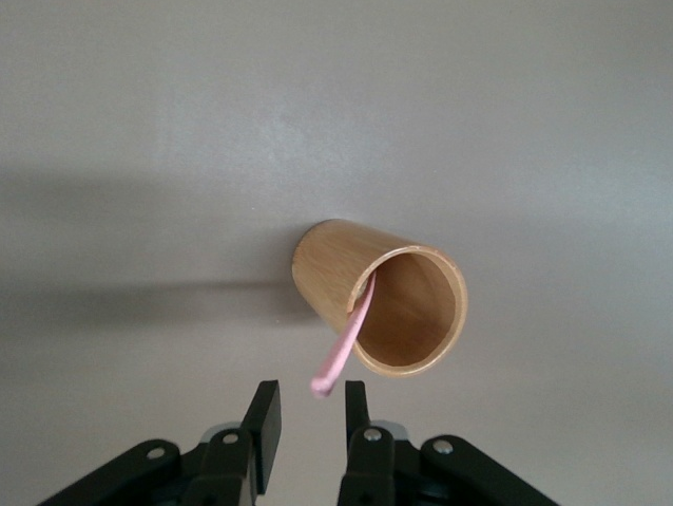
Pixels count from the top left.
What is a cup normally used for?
Holding drinks or small items.

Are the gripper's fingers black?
Yes, they are black.

Depth reading at the wooden cup at x=382, y=308? Use a full sentence.
The camera depth at the wooden cup at x=382, y=308 is 31.2 cm.

how much further back is point x=537, y=47 compared to point x=56, y=193
Use a full sentence.
The front-to-back separation from point x=56, y=193 back to point x=537, y=47 is 9.2 cm.

What depth does the camera see point x=139, y=109 at? Use a full sentence.
In this image, the depth of point x=139, y=109 is roughly 28.2 cm.

Depth of the chopstick at x=345, y=349 from the viewer? Use a full sentence.
The depth of the chopstick at x=345, y=349 is 18.8 cm.

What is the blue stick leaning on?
The stick is pink, not blue, and it leans on the rim of a wooden cup.

